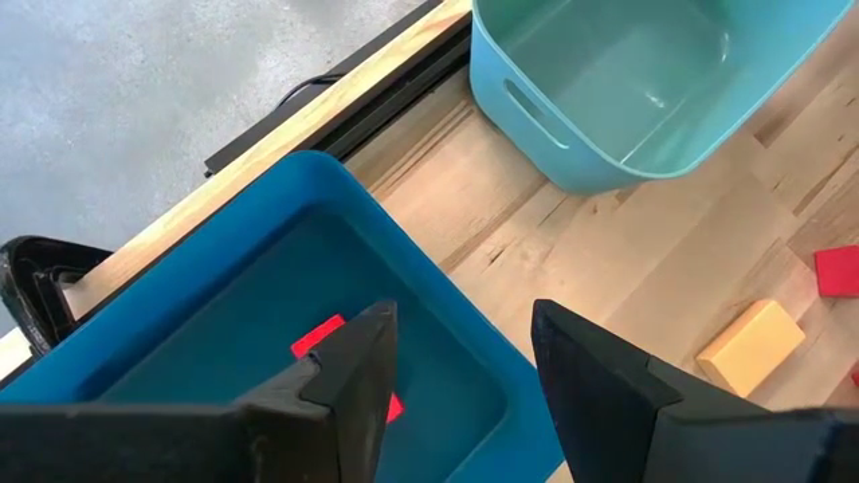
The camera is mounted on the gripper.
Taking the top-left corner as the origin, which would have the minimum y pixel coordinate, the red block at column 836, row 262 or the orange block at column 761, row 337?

the red block

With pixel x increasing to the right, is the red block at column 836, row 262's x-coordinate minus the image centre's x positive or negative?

positive

